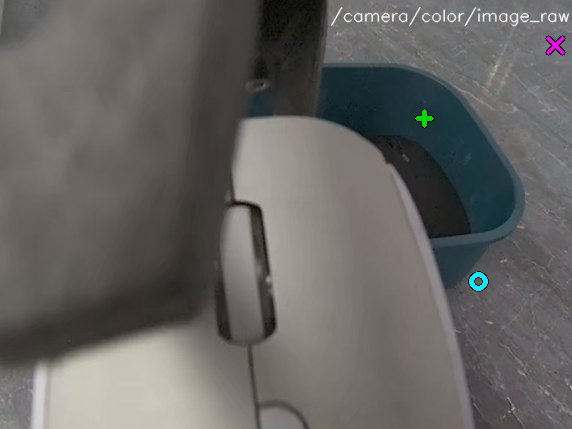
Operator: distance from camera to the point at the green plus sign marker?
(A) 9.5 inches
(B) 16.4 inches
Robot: (B)
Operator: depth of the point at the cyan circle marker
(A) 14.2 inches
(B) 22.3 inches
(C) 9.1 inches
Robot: (A)
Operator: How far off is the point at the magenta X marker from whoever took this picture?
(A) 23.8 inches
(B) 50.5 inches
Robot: (A)
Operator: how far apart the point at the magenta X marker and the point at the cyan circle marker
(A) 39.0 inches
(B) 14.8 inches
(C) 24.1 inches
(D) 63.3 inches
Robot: (B)
